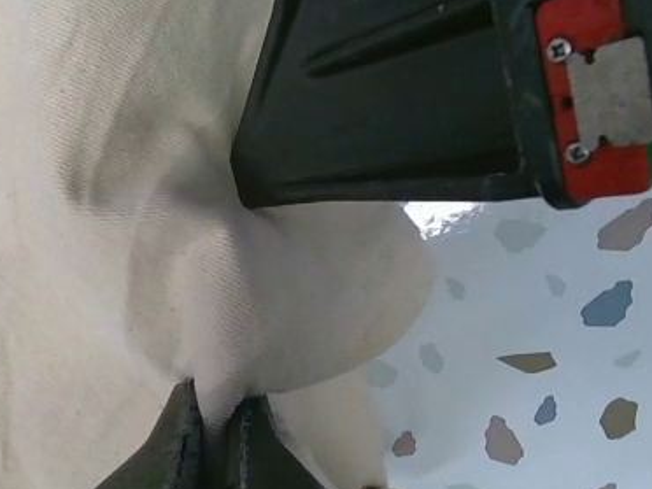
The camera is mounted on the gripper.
what depth is point (465, 4) at
Answer: 0.094m.
closest to cam between point (358, 153) and point (158, 482)?
Answer: Point (158, 482).
Distance between point (631, 204) and point (72, 121) please
Answer: 0.167m.
Which one is more distant from the lens: point (72, 121) or point (475, 449)?
Answer: Point (475, 449).
how far is point (449, 381) from point (475, 449) in real life
Answer: 0.029m.
What's the z-distance of point (449, 381) from the camera?
Answer: 0.239m.
Roughly how far is point (358, 153) from point (465, 4) in the actual scene?
Answer: 0.033m.
